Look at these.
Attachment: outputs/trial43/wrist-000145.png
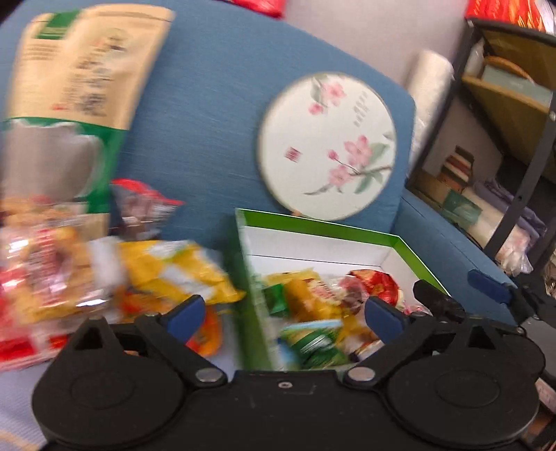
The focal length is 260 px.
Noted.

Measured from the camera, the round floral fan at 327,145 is 31.4 cm away.
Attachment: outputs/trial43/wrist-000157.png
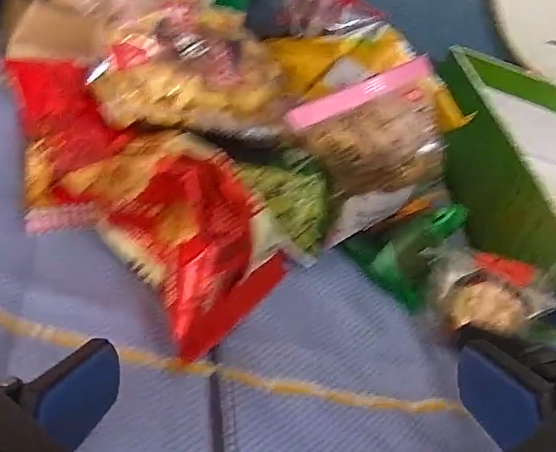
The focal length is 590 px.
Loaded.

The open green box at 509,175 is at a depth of 30.5 cm.
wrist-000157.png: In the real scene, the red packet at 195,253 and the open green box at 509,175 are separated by 19.2 cm, point to point.
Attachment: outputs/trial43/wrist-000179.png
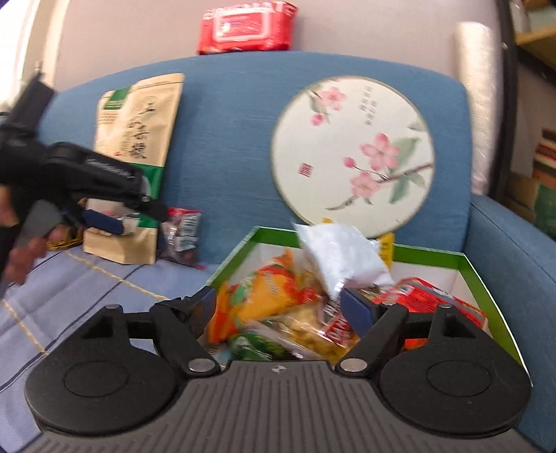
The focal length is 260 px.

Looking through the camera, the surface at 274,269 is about 21.3 cm away.
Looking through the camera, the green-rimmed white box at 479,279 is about 21.9 cm away.
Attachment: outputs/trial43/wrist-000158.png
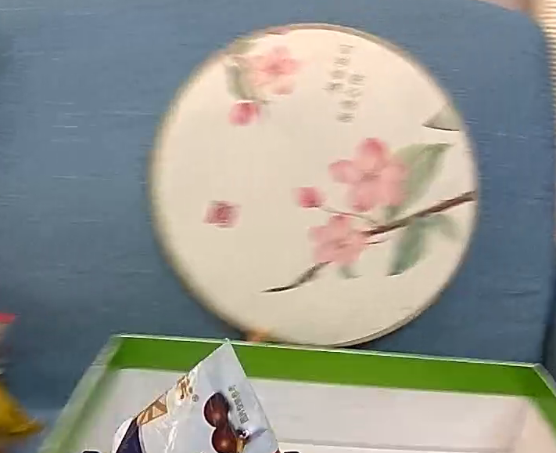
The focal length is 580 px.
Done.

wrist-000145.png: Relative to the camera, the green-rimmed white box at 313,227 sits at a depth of 34.9 cm.
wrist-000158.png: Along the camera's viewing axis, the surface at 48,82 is 38.5 cm out.
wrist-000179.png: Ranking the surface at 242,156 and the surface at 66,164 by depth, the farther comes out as the surface at 242,156.
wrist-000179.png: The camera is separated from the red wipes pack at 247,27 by 33.0 cm.
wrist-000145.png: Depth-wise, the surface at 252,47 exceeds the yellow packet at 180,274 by 6.0 cm.
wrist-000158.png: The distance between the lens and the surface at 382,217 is 35.4 cm.
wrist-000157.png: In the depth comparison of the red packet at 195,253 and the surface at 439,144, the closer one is the red packet at 195,253.
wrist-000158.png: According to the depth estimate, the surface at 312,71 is 35.0 cm from the camera.
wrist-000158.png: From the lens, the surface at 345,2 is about 40.4 cm away.
